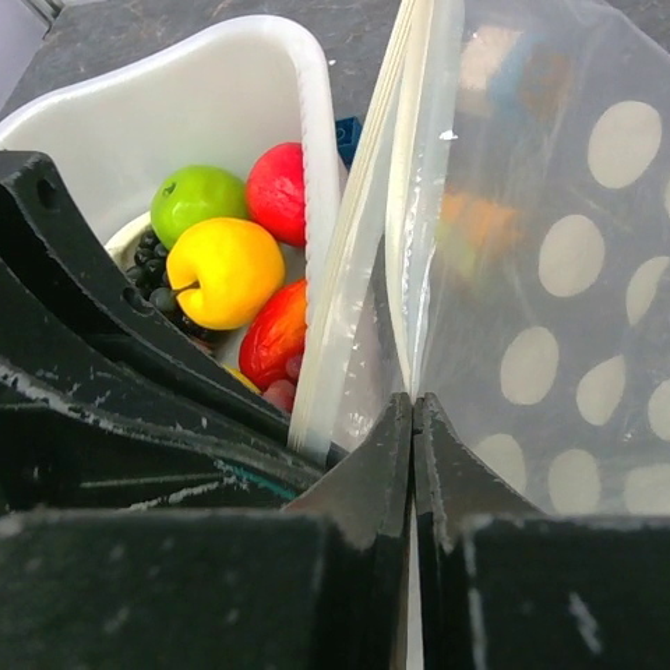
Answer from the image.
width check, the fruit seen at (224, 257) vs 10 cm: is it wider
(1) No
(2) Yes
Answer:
1
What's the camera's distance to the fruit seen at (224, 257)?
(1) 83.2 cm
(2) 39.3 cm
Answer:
2
